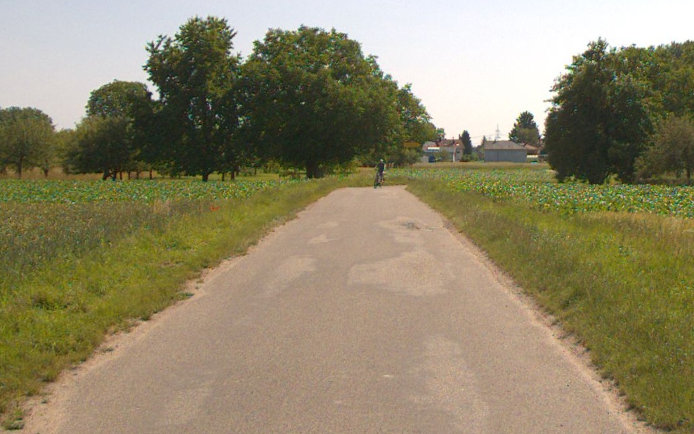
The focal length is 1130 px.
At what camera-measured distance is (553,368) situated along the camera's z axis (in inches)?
319

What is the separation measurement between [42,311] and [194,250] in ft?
21.4

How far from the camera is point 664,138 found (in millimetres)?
71969

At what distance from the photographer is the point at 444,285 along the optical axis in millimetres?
13218

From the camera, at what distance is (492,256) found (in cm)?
1632

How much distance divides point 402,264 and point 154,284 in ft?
13.0

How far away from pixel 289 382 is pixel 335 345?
4.35 feet

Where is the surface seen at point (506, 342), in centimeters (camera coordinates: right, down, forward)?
(131, 98, 929)

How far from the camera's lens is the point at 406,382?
7727 mm

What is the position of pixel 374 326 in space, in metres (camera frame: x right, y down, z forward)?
(0.24, 0.92, 10.02)

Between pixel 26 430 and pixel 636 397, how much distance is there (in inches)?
146

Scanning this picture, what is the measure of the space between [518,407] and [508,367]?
1.27m

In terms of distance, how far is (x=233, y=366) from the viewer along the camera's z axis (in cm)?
858

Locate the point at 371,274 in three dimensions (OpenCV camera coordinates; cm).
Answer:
(32, 69, 1436)

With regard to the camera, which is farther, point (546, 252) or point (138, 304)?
point (546, 252)

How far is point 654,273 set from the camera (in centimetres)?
1154

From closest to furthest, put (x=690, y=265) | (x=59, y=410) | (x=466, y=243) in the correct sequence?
1. (x=59, y=410)
2. (x=690, y=265)
3. (x=466, y=243)

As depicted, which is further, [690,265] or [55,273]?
[55,273]

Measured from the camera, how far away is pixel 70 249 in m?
15.5

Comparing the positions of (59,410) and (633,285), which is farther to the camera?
(633,285)

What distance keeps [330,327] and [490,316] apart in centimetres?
163

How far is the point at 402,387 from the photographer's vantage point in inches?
297

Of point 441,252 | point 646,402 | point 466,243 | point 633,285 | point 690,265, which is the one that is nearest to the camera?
point 646,402
